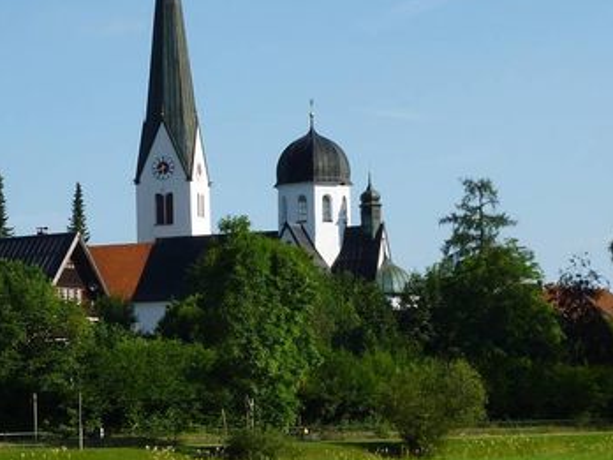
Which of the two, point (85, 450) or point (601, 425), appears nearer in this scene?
point (85, 450)

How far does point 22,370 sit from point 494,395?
2320 centimetres

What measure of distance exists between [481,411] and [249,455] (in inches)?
441

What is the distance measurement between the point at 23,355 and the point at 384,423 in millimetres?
18510

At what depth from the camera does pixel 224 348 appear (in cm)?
6017

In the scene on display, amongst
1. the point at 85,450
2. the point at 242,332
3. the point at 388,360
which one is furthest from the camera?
the point at 388,360

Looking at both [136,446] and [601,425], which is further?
[601,425]

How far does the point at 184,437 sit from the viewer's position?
58687 mm

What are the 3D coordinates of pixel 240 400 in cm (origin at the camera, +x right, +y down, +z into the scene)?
(-260, 675, 6034)

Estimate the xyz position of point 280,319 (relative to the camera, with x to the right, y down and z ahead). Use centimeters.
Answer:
(-102, 358, 6101)

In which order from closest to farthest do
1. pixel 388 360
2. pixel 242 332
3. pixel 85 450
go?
pixel 85 450 < pixel 242 332 < pixel 388 360

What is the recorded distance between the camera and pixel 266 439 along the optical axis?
4669 centimetres

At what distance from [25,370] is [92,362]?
5202 mm

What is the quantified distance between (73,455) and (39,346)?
21054 mm

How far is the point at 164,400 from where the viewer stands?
202 feet

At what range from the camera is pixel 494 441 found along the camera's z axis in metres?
56.5

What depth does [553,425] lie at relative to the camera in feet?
226

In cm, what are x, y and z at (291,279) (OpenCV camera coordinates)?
(-61, 201, 6242)

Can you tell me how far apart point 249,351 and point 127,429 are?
238 inches

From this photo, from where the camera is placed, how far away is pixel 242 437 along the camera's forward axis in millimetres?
47009

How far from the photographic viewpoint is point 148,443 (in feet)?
184

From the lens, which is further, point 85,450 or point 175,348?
point 175,348

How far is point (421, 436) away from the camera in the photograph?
52203 millimetres
